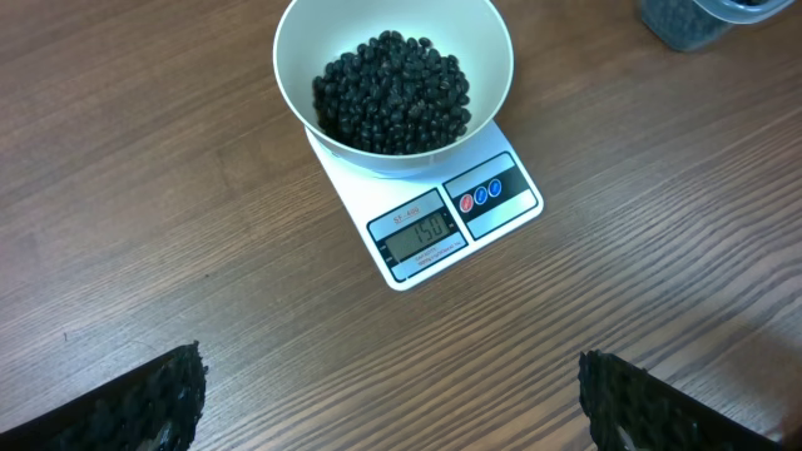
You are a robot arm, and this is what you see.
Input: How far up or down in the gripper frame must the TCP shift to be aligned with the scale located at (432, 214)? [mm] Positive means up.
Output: -67
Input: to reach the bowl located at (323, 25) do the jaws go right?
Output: no
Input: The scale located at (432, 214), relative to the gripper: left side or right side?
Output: right
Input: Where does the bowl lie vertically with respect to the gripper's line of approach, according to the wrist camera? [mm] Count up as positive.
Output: 74
